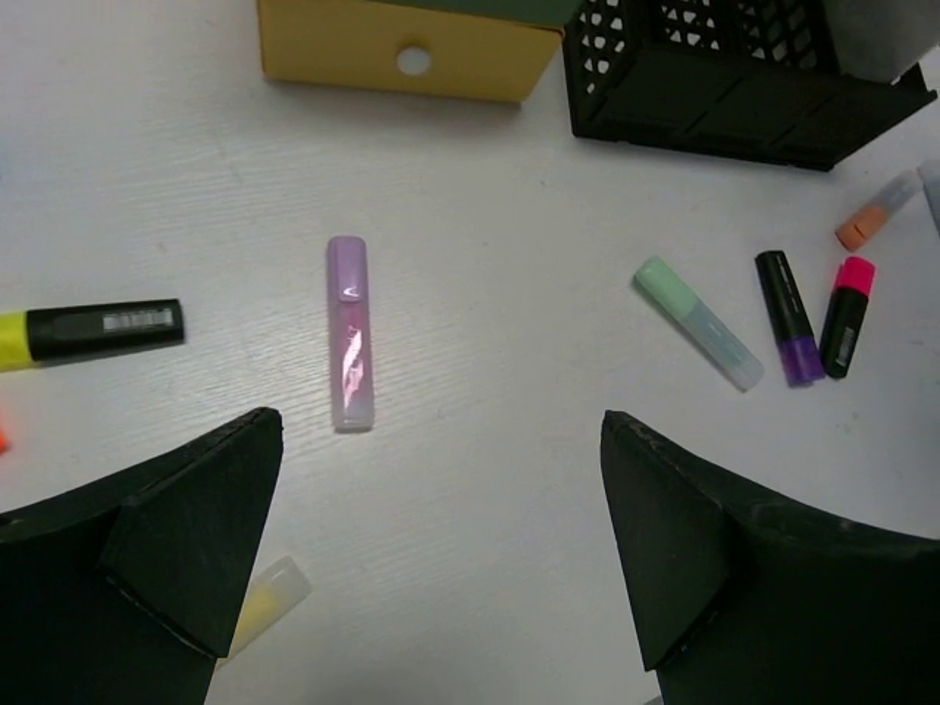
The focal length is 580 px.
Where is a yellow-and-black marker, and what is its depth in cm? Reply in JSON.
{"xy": [93, 331], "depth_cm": 29.8}
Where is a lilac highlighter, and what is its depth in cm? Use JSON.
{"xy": [350, 335], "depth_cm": 33.7}
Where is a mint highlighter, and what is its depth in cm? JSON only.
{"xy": [698, 325], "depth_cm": 40.6}
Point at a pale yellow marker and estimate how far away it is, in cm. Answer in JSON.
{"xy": [272, 595], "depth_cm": 29.6}
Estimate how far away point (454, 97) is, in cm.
41.4
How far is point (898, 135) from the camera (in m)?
0.542
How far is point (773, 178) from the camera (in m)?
0.483
